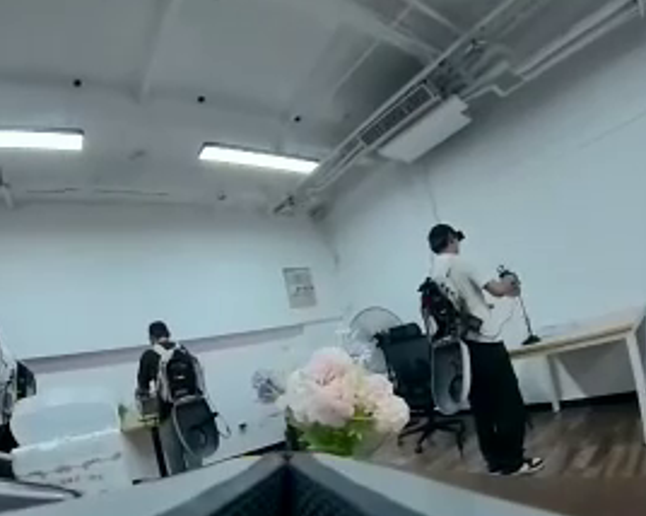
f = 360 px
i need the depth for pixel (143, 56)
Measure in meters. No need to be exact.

From the lens, pixel (143, 56) is about 2.3 m away.

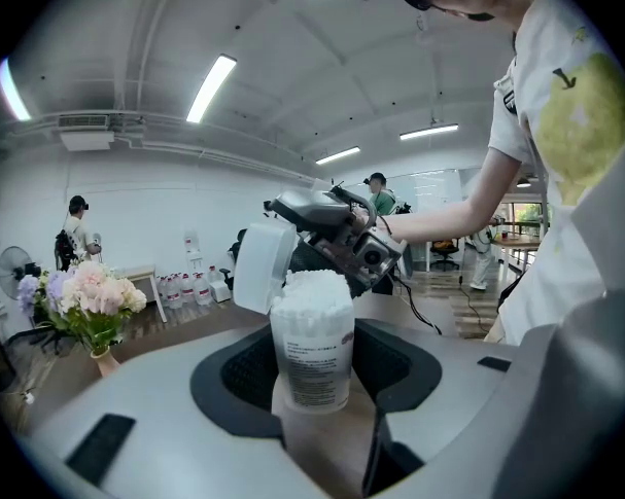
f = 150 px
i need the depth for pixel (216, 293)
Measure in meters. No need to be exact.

From the lens, pixel (216, 293) is about 2.1 m away.

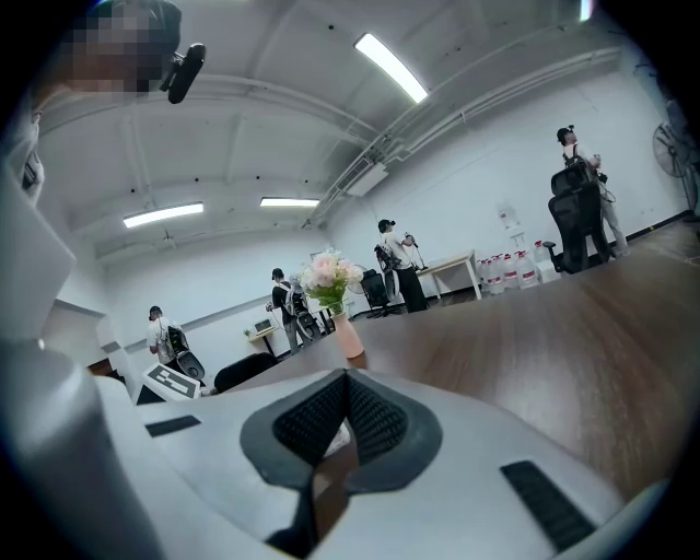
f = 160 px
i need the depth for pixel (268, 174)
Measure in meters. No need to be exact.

From the lens, pixel (268, 174) is about 2.4 m away.

